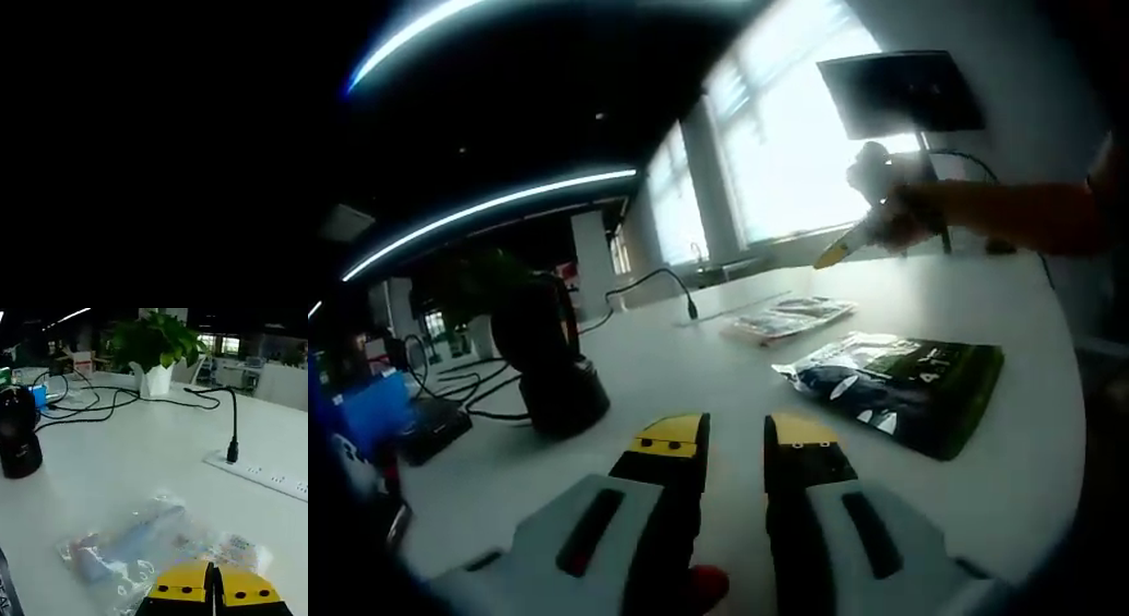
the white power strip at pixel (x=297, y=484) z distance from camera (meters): 0.298
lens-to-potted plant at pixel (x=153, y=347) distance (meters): 0.690
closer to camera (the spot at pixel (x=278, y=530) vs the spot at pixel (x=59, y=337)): spot at pixel (x=278, y=530)
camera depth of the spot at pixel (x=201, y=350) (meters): 0.742
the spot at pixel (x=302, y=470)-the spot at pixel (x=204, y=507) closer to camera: spot at pixel (x=204, y=507)
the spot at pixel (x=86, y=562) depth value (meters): 0.202
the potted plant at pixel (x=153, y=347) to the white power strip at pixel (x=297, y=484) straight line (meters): 0.607
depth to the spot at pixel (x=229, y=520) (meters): 0.246
